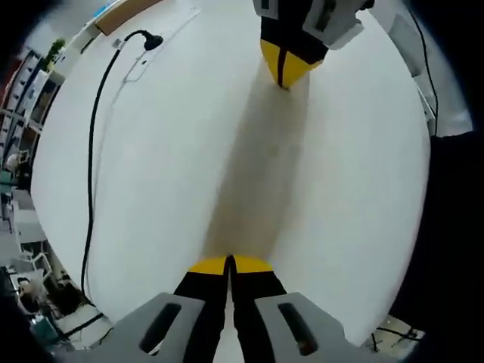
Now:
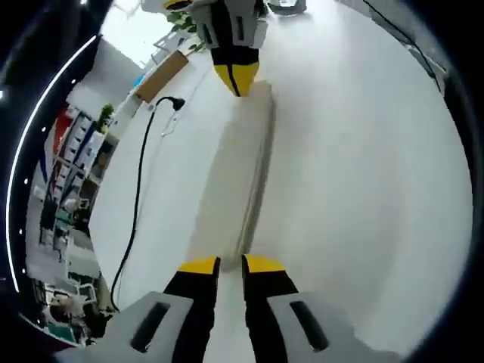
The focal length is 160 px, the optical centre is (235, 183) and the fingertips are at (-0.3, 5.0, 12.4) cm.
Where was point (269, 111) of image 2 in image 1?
[304, 109]
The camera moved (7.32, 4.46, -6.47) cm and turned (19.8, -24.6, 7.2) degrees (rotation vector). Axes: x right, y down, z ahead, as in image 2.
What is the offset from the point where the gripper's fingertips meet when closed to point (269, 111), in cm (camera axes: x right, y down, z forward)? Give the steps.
Match in image 1: (304, 109)
Lens distortion: noticeable, but triangulation still works here
Without the rotation = (304, 109) rotated by (-19.8, 24.6, -7.2) degrees = (385, 143)
Disparity in x = 385 - 269 = 116 px
Pixels from centre = 385 - 235 = 150 px
Depth = (focal length * move right - pixels from centre * move ahead) / disparity = (160 * 7.32 - 150 * (-6.47)) / 116 = (1171.2 - (-970.5)) / 116 = 2141.7 / 116 = 18.5 cm
Right of the camera: about 4.3 cm
Down from the camera: about -9.0 cm
Offset = (right, down, depth) - fingertips = (4.3, -9.0, 18.5) - (-0.3, 5.0, 12.4) = (4.6, -14.0, 6.1) cm
Between the fingers? no
